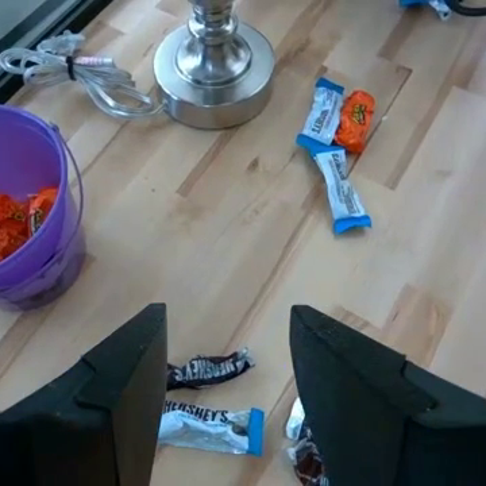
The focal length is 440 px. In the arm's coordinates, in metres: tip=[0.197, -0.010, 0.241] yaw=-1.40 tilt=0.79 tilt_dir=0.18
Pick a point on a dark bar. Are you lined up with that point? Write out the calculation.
Dark bar: at (208, 367)
Where the gripper would land if it went straight down: (208, 409)
Offset right in the picture ≈ 0.001 m
Offset up in the picture ≈ 0.030 m
Picture right, in the arm's axes = (cos(yaw), sin(yaw)) = (cos(-1.40), sin(-1.40)) = (0.170, -0.985)
Picture up, in the arm's axes = (-sin(yaw), cos(yaw)) = (0.985, 0.170)
Move = offset right * picture right + offset up * picture up = 0.001 * (0.170, -0.985) + 0.030 * (0.985, 0.170) = (0.030, 0.004) m
Target = tip + move = (0.197, -0.010) + (0.030, 0.004) = (0.227, -0.006) m
Distance to move = sqrt(0.030^2 + 0.004^2) = 0.030 m
Lined up (within 0.02 m)? 0.030 >= 0.02, so no
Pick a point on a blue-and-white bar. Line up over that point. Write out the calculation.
Blue-and-white bar: at (211, 429)
Where the gripper would land if it went straight down: (208, 409)
Offset right in the picture ≈ 0.002 m
Offset up in the picture ≈ -0.014 m
Picture right, in the arm's axes = (cos(yaw), sin(yaw)) = (cos(-1.40), sin(-1.40)) = (0.170, -0.985)
Picture up, in the arm's axes = (-sin(yaw), cos(yaw)) = (0.985, 0.170)
Move = offset right * picture right + offset up * picture up = 0.002 * (0.170, -0.985) + (-0.014) * (0.985, 0.170) = (-0.013, -0.004) m
Target = tip + move = (0.197, -0.010) + (-0.013, -0.004) = (0.184, -0.014) m
Distance to move = sqrt((-0.013)^2 + (-0.004)^2) = 0.014 m
Lined up before the move (within 0.02 m)? 0.014 < 0.02, so yes
